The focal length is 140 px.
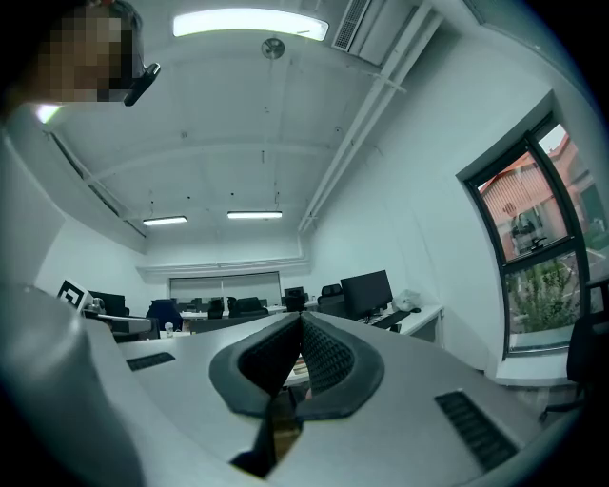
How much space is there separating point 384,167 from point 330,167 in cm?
80.6

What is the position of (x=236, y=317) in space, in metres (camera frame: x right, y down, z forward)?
(-0.865, 1.008, 1.635)

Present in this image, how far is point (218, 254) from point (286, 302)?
2462mm

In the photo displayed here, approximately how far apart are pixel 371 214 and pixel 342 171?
82.7cm

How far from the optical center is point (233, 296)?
12.548 ft

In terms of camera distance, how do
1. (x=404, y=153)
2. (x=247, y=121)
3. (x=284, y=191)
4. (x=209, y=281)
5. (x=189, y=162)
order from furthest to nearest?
(x=209, y=281)
(x=284, y=191)
(x=189, y=162)
(x=247, y=121)
(x=404, y=153)

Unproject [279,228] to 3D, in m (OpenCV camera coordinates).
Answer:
(-0.769, -0.367, 4.607)

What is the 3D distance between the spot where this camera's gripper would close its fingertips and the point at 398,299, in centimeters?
165.0

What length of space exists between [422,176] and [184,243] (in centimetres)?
551.7

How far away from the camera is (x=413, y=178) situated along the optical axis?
4.127 ft

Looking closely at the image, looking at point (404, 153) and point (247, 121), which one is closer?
point (404, 153)

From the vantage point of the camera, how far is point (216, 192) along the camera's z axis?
112.97 inches

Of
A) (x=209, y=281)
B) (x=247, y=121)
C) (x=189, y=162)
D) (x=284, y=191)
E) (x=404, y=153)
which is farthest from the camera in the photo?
(x=209, y=281)

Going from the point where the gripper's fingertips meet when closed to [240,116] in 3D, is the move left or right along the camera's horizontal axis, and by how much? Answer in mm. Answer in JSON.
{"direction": "left", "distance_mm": 903}

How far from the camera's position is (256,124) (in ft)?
5.80

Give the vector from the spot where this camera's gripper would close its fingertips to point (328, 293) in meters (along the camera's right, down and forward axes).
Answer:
(0.435, 0.833, 2.155)

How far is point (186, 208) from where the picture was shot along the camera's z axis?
9.707 ft

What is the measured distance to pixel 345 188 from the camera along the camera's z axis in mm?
2545

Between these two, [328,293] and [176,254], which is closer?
[328,293]

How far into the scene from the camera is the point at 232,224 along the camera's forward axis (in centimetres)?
409.7

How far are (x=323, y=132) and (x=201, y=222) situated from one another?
384.0 cm

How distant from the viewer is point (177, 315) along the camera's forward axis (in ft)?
4.88

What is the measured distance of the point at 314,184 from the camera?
321.2 centimetres

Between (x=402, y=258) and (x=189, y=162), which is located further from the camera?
(x=189, y=162)

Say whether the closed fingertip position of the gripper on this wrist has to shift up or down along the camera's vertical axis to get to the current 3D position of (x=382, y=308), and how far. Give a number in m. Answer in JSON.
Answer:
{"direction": "down", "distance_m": 0.716}

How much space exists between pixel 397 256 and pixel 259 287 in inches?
148.33

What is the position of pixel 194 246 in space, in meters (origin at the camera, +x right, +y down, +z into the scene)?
(-3.267, 0.207, 3.719)
